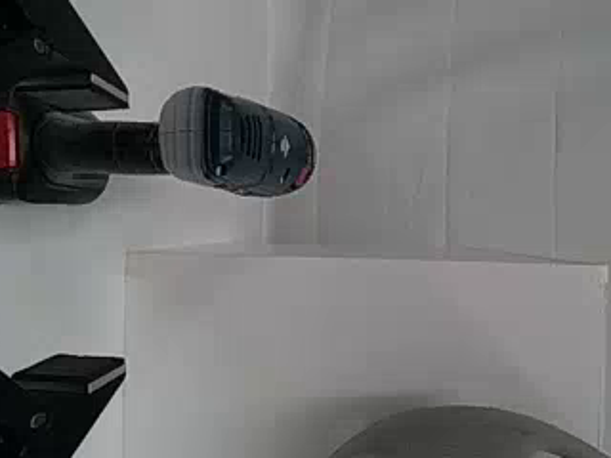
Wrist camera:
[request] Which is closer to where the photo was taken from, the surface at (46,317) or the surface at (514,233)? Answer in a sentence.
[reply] Comparing how far the surface at (46,317) and the surface at (514,233) are from the camera, the nearer is the surface at (46,317).
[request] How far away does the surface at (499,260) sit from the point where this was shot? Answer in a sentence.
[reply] The distance between the lens and the surface at (499,260) is 355 mm.
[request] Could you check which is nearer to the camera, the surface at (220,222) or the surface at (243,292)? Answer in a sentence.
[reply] Comparing how far the surface at (220,222) and the surface at (243,292) are from the camera, the nearer is the surface at (243,292).
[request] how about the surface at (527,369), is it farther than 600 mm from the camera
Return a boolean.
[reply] False
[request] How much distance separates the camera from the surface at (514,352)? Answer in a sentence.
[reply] In camera coordinates, the surface at (514,352) has a depth of 327 mm.
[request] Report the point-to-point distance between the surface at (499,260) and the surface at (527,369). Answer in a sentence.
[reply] The surface at (499,260) and the surface at (527,369) sit about 91 mm from each other.
